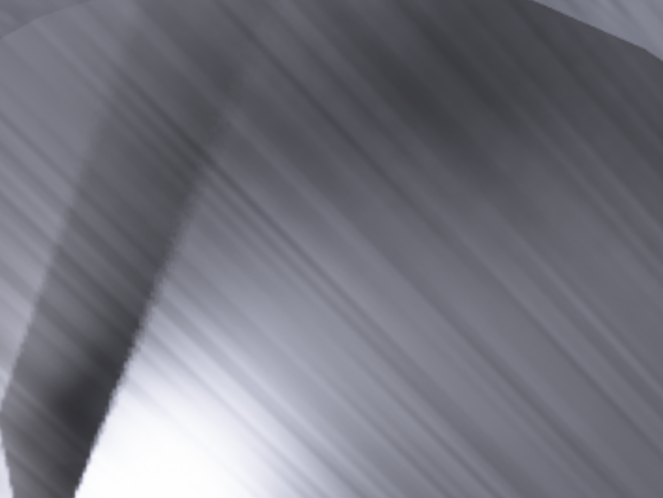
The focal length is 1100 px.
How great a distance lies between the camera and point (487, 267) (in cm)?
8.8

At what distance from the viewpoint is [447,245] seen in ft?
0.289

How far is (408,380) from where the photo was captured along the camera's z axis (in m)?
0.093

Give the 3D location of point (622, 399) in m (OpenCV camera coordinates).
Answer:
(0.024, 0.013, 0.091)

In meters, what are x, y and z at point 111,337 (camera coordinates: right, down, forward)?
(-0.018, 0.007, 0.094)

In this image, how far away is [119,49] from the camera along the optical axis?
0.085 m

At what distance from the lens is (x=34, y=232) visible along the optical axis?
9.1 centimetres

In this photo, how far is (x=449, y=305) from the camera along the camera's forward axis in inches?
3.54

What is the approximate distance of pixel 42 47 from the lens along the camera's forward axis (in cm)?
8.5

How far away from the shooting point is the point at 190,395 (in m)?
0.095

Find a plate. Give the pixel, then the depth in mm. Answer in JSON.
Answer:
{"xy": [434, 198], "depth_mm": 87}
